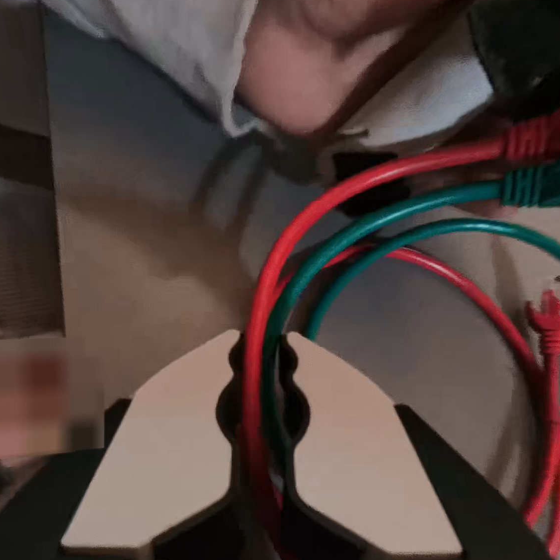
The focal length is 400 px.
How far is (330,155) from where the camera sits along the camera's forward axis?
16.4 cm

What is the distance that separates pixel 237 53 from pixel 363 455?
4.86 inches

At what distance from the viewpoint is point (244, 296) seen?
0.163 m

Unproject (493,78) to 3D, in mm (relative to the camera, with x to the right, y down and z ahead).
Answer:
(54, -49, 119)

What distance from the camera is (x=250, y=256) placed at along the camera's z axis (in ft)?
0.564

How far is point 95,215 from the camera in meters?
0.156

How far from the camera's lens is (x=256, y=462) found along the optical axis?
11.2cm

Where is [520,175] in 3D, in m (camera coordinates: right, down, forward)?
(0.077, -0.031, 0.143)

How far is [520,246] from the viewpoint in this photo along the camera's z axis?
23.8cm

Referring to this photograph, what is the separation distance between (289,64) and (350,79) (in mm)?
22

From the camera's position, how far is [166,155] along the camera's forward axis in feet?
0.588

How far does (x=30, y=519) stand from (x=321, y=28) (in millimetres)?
152

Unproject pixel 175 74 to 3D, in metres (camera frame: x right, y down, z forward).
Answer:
(-0.038, -0.070, 0.159)

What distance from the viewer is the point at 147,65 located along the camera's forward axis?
0.640ft

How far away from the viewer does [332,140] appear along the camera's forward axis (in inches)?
6.40
